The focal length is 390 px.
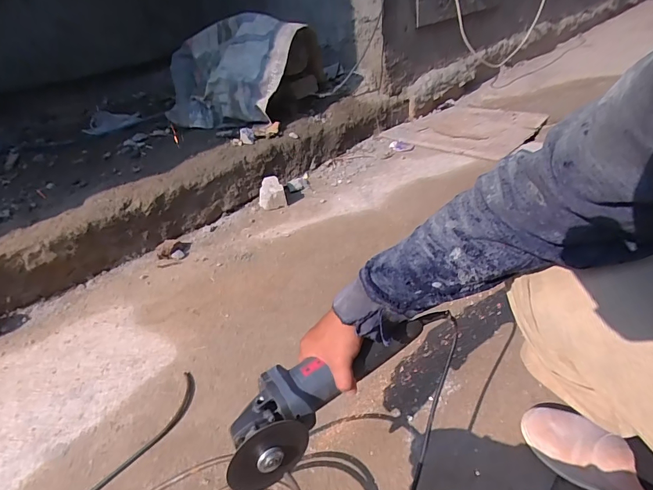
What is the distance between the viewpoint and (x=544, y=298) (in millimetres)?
405

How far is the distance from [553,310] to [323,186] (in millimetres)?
1132

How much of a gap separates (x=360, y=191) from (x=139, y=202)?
70.6cm

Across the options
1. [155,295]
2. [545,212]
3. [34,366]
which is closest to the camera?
[545,212]

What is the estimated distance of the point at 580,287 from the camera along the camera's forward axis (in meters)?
0.385

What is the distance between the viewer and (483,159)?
57.15 inches

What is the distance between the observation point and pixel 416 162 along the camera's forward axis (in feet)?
4.990

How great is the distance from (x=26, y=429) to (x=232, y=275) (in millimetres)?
525

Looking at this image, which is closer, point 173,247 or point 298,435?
point 298,435

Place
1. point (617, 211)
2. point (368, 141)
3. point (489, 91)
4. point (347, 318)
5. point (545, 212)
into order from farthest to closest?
point (489, 91)
point (368, 141)
point (347, 318)
point (545, 212)
point (617, 211)

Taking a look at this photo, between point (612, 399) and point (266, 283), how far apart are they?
2.555 ft

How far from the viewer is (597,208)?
313 millimetres

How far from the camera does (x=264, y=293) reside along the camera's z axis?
99.5 cm

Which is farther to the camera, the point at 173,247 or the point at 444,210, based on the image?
the point at 173,247

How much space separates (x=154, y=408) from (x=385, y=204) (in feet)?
2.902

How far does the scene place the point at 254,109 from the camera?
149.3cm

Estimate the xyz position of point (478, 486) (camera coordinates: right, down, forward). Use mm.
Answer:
(228, 363, 593)

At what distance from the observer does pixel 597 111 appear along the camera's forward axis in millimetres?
296

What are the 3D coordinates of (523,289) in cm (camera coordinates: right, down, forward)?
(21.4, 4.9, 43.0)

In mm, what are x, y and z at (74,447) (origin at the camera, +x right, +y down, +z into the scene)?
(-451, 363, 705)

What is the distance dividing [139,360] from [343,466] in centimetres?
50.2

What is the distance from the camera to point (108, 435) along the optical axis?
2.370 feet

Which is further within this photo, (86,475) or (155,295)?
(155,295)
